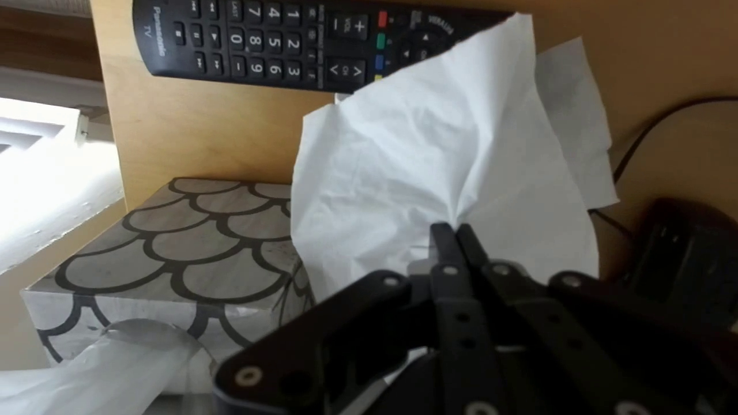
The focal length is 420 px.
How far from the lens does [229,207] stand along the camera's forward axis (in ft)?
0.848

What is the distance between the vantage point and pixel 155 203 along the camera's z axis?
261 millimetres

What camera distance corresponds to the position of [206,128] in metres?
0.283

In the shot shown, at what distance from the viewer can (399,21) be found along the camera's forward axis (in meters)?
0.222

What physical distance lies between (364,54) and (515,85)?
108mm

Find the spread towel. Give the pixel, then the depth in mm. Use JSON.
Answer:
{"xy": [403, 150], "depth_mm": 160}

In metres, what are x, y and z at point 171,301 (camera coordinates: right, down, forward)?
(-0.085, 0.039, 0.180)

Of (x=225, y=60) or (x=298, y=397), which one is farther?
(x=225, y=60)

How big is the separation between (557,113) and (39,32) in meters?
1.312

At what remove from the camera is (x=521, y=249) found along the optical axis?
0.159 meters

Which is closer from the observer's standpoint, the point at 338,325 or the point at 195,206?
the point at 338,325

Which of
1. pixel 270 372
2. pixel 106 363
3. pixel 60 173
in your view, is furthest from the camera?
pixel 60 173

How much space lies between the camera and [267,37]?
230 mm

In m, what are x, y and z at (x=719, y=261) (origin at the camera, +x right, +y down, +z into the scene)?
(0.202, 0.030, 0.246)

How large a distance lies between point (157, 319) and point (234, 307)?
3.6 centimetres

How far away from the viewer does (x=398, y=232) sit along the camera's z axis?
16.7 cm

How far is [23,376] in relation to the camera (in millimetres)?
150

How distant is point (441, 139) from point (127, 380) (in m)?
0.150
